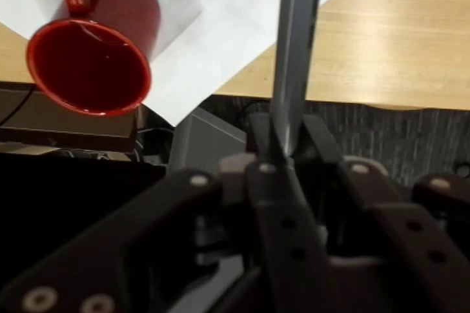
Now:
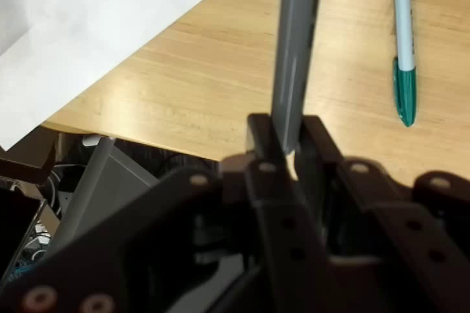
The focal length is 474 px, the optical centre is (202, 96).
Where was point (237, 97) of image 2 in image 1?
[407, 41]
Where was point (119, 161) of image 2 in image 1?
[204, 120]
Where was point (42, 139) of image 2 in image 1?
hidden
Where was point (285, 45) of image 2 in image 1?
moved
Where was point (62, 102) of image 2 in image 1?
[231, 74]
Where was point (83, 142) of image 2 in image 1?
hidden
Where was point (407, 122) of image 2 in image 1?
out of view
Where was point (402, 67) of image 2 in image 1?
out of view
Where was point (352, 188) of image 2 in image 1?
on the gripper
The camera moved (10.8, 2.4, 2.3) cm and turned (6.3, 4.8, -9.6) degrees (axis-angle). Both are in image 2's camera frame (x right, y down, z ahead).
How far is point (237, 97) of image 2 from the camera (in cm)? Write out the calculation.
Match in image 1: (407, 41)
Lens distortion: small
Corrected for the turn = (407, 41) rotated by (-6.3, -4.8, 9.6) degrees = (363, 124)
Shift in x = 363 - 237 = 126 px
Pixels from centre = 363 - 202 = 161 px
Depth = (focal length × move right - pixels from centre × move ahead) / shift = (474 × 10.8 - 161 × 2.3) / 126 = (5119.2 - 370.3) / 126 = 4748.9 / 126 = 37.7 cm
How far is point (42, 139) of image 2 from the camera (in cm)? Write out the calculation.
Match in image 1: hidden, so can't triangulate
Depth by eye ≈ 168.0 cm
